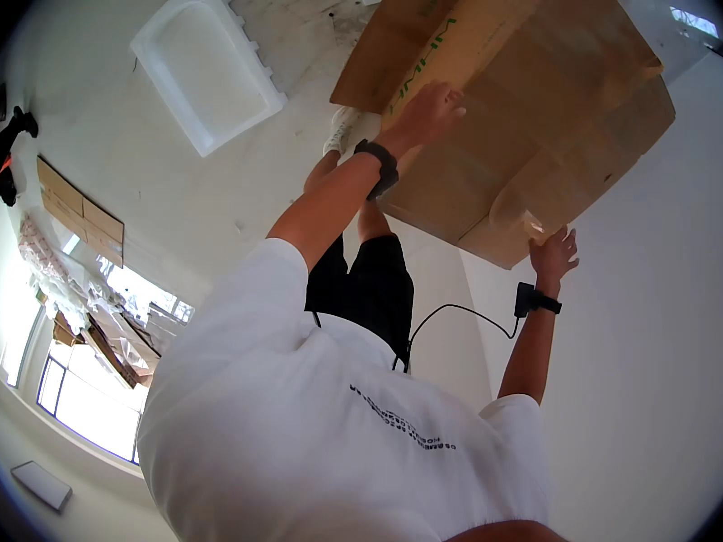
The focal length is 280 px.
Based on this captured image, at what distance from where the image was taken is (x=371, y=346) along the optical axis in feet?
1.677

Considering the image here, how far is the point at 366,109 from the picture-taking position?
884mm

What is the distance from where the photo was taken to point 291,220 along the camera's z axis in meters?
0.334

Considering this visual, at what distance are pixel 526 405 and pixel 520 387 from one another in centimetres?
6.6

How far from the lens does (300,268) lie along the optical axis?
29.5cm

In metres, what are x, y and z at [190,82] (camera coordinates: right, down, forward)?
(-0.720, -0.757, 0.782)

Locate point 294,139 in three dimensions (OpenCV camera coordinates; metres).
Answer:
(-0.285, -0.543, 1.043)

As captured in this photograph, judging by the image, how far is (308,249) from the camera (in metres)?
0.350

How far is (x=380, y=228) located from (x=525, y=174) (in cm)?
48.1

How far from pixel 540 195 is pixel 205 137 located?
121.3 centimetres

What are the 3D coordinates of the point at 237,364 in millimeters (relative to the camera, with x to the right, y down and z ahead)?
(-89, 68, 178)

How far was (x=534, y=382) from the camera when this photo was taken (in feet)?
1.239

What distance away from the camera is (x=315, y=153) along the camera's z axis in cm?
106.6

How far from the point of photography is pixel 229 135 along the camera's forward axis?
942mm

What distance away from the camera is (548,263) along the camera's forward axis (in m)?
0.454
